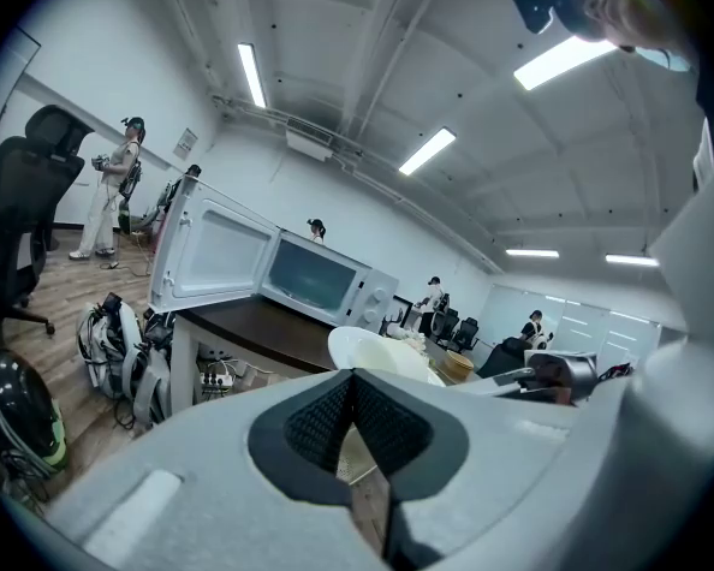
Question: Can you tell how far the surface at (360, 113) is from the camera?
Answer: 2.43 m

Question: Tell me how far it is between the surface at (317, 210) and the surface at (427, 285).
Answer: 3.15 m

Question: Depth reading at the surface at (452, 244)?
Answer: 4.40 m

Question: What depth does the camera see the surface at (317, 210) at?
Answer: 3.62 m

Question: How far back from the lens is the surface at (427, 285)?
Answer: 4.43 m

Question: What depth does the camera see the surface at (325, 424) at?
Answer: 0.08 m

Question: Where along the depth axis is the surface at (438, 273), counting from the camera?
Answer: 4.44 m

